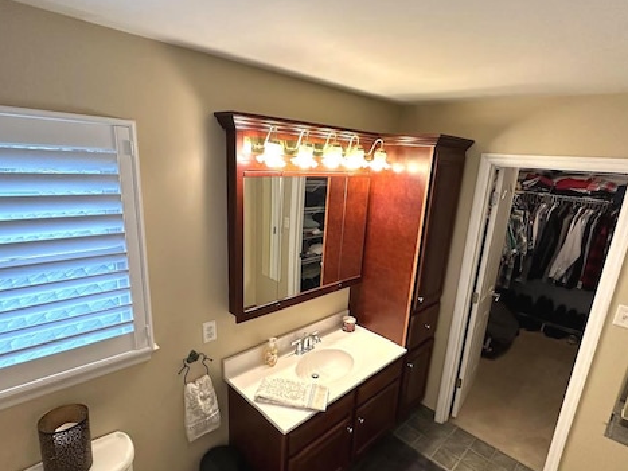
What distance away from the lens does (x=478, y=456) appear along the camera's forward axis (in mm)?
2248

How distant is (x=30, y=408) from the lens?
4.19ft

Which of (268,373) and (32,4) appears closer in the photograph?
(32,4)

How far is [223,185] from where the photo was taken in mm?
1657

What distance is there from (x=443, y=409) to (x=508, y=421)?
58 centimetres

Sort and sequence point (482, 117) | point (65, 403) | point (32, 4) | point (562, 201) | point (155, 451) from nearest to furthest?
point (32, 4) < point (65, 403) < point (155, 451) < point (482, 117) < point (562, 201)

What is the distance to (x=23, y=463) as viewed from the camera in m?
1.29

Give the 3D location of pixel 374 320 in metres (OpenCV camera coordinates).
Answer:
(0.45, 0.64, 2.38)

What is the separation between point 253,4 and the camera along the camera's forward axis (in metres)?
1.02

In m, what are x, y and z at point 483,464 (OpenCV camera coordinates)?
(1.19, 1.61, 2.18)

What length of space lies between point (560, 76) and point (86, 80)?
1905 mm

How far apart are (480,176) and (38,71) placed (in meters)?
2.27

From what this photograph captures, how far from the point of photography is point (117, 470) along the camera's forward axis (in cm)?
133

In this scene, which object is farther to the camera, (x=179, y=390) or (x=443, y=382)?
(x=443, y=382)

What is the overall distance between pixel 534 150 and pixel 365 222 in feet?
3.59

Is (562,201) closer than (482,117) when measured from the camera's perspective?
No

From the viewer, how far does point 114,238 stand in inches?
53.4

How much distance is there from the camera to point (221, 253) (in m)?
1.71

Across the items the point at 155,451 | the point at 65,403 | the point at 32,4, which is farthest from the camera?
the point at 155,451

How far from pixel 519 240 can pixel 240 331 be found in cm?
338

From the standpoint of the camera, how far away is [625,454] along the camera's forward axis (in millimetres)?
1774

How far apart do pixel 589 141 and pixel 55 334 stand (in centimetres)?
266

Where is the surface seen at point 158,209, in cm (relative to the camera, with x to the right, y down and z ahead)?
(-67, -10, 147)
